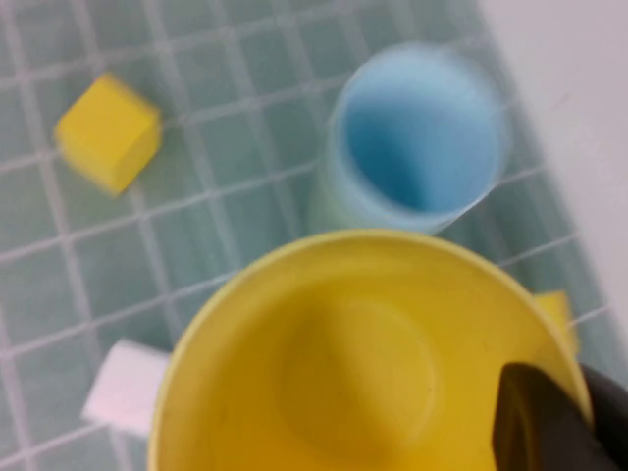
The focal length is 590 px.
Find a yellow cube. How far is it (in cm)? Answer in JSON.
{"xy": [108, 136], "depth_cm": 31.2}
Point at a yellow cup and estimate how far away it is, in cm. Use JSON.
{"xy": [354, 352], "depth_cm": 14.6}
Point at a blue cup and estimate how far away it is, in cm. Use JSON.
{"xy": [417, 144], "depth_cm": 29.9}
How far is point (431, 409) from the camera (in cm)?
14.5
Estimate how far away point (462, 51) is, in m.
0.430
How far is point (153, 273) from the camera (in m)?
0.335
